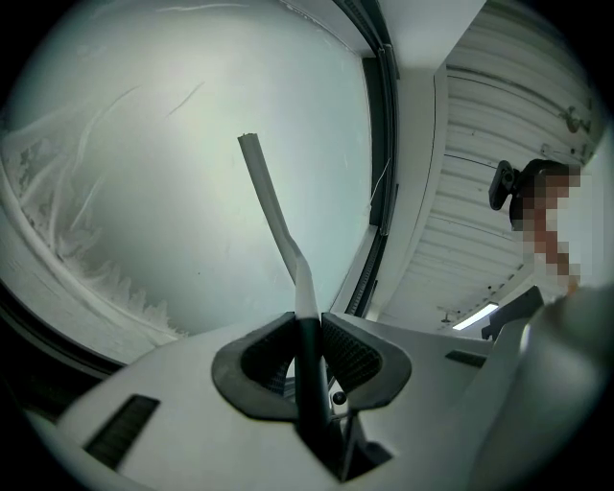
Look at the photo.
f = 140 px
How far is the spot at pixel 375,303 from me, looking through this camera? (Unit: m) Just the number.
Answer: 2.961
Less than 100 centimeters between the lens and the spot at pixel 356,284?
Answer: Yep.
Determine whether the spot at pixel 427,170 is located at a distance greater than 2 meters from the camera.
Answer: Nope.
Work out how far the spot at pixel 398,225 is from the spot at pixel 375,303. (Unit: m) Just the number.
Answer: 2.174
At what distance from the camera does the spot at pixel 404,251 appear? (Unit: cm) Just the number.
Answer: 171.8
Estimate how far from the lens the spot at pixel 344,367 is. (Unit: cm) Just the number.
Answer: 7.1
